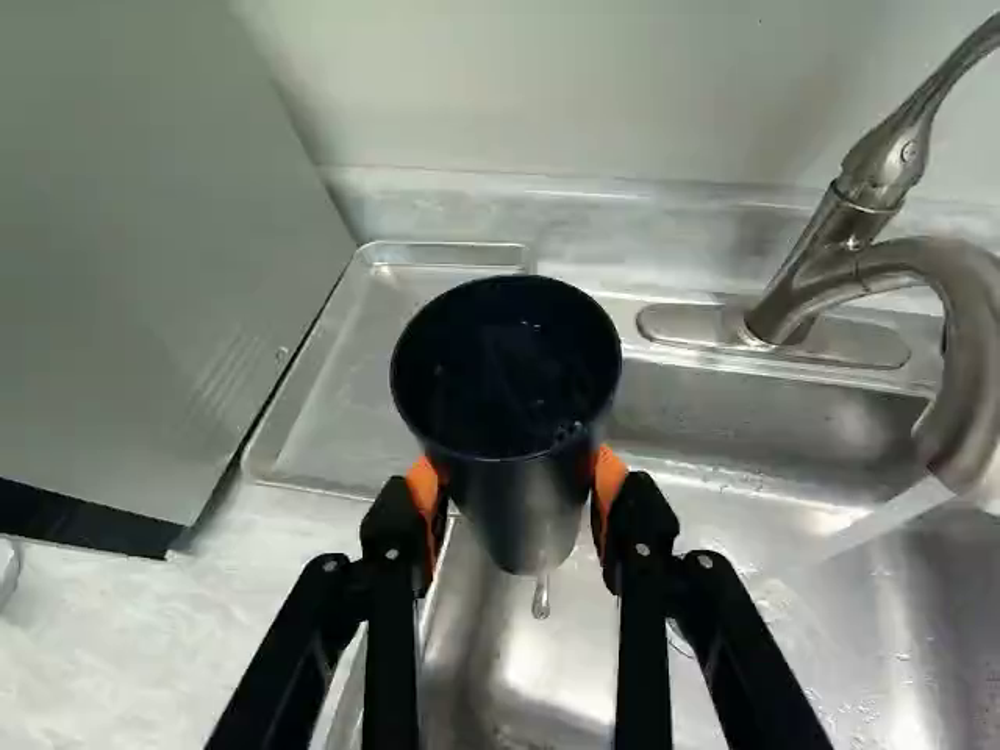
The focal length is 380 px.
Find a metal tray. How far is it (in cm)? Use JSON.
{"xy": [332, 433], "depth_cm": 37.6}
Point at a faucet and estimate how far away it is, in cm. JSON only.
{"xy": [838, 264], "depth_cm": 26.2}
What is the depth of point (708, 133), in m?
0.34
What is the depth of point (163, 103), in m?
0.24
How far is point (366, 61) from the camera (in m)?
0.35
